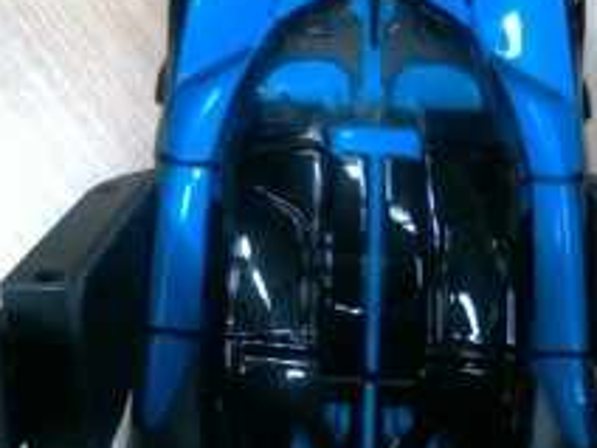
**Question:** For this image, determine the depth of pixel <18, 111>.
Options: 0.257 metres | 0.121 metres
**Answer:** 0.121 metres

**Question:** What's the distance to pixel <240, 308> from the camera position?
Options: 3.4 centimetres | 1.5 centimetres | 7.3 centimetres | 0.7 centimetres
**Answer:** 7.3 centimetres

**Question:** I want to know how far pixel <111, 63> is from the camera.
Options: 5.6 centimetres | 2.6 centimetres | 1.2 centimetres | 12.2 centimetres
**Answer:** 12.2 centimetres

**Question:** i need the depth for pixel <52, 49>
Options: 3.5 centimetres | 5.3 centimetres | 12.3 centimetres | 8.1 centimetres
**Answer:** 12.3 centimetres

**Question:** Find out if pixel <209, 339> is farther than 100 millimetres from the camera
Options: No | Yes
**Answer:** No

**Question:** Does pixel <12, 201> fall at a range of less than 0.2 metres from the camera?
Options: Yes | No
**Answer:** Yes

